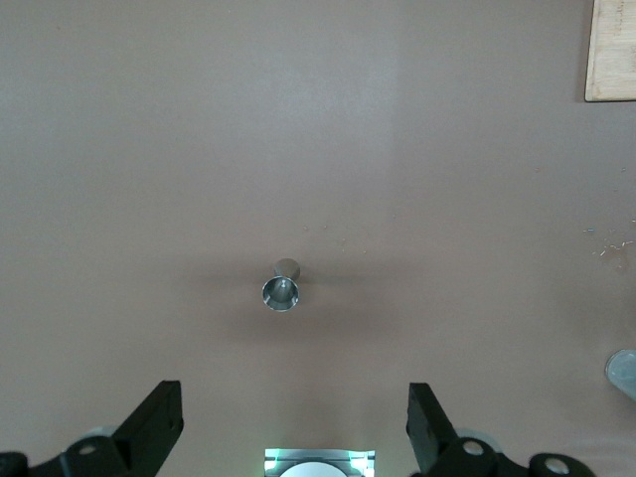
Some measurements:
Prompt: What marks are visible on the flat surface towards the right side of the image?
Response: Small wet-looking droplets

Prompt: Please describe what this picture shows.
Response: A small shiny metal vessel stands on a plain greyish-beige surface between two gripper fingers, with part of a pale board at the upper right and a clear object at the right edge.

Prompt: Estimate how much forward motion is left before the fingertips come level with the metal jigger at <280, 288>. (in millimeters)
Response: roughly 357 millimetres

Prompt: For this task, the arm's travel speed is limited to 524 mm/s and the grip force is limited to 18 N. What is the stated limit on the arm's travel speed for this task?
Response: The arm's travel speed is limited to 524 mm/s.

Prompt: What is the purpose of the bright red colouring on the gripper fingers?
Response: The gripper fingers are black, not red.

Prompt: How far do the fingertips need to slide left or right to match up with the metal jigger at <280, 288> (millimeters)?
Response: 46 millimetres left

